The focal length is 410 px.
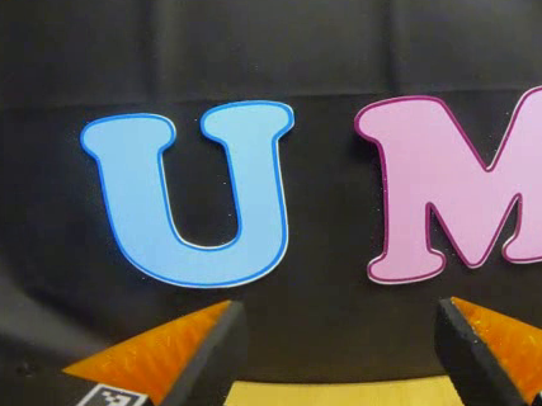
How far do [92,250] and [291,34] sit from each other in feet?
1.552

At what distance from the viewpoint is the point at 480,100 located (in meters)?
0.453

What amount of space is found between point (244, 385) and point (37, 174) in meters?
0.586

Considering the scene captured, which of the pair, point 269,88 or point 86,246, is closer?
point 269,88

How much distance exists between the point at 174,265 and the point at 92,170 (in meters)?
0.196

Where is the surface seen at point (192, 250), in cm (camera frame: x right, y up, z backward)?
(-11.1, -7.9, -56.6)

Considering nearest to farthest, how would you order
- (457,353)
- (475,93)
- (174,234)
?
1. (457,353)
2. (475,93)
3. (174,234)

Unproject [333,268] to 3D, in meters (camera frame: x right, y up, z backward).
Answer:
(0.083, -0.104, -0.552)

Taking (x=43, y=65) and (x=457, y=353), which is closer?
(x=457, y=353)

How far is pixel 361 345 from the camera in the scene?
2.005ft

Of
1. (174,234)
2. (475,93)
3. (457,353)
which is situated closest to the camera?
(457,353)

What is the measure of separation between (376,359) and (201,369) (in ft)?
2.003

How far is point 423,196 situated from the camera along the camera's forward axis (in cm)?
49.6

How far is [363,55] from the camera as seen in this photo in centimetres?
46.4

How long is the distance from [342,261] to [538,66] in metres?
0.408

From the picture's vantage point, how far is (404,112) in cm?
47.1

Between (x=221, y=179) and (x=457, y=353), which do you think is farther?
(x=221, y=179)

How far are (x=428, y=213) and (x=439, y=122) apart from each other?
0.137 meters

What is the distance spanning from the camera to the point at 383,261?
1.749 ft

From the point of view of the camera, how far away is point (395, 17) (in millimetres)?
444

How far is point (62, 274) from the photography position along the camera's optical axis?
633 millimetres

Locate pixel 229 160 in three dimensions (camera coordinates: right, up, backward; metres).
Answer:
(-0.055, 0.061, -0.521)

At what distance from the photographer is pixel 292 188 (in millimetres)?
523
